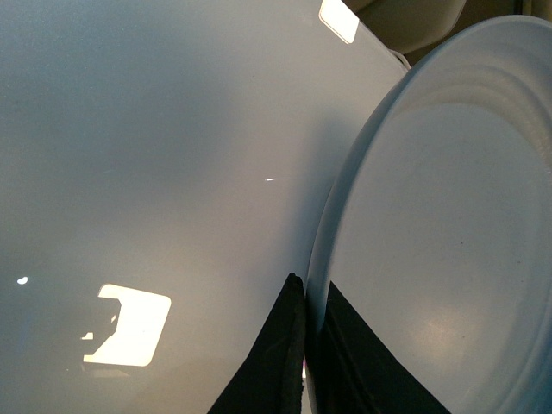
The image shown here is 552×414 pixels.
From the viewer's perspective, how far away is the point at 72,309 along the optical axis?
0.969 feet

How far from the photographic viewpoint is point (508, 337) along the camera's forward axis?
0.172 metres

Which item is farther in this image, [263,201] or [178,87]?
[263,201]

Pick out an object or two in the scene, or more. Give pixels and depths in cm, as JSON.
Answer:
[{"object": "plate", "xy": [441, 233], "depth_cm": 13.9}]

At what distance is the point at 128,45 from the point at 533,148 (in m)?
0.343

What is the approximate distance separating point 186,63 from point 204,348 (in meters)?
0.305

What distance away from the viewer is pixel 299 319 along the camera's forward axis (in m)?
0.078

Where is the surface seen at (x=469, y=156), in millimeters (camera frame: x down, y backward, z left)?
(-24, -146, -83)

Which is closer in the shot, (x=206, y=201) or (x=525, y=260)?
(x=525, y=260)

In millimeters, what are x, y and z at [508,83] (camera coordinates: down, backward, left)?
(-54, -142, -97)

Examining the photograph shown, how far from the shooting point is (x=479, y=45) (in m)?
0.119

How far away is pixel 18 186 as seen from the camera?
0.277 m

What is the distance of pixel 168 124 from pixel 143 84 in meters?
0.044

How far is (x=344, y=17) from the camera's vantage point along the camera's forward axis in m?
0.518

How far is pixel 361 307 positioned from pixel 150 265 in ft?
0.871

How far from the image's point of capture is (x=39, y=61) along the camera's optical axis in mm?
288

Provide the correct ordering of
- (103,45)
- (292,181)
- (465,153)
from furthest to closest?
(292,181), (103,45), (465,153)

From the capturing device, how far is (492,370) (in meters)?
0.168
